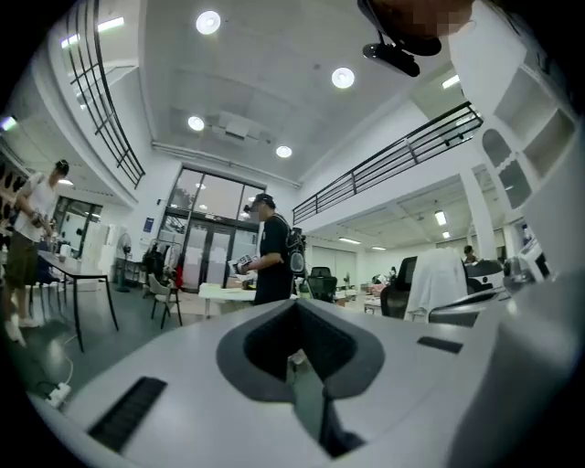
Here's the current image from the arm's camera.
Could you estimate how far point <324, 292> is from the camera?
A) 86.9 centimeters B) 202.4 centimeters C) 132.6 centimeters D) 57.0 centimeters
B

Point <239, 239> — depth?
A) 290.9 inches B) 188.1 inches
B

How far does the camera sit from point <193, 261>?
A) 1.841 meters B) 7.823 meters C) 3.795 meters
C

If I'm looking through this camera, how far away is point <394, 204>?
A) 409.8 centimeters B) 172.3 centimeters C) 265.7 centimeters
C

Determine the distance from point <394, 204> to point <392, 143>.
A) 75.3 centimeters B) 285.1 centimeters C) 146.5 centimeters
C

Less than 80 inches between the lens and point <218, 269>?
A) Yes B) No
B

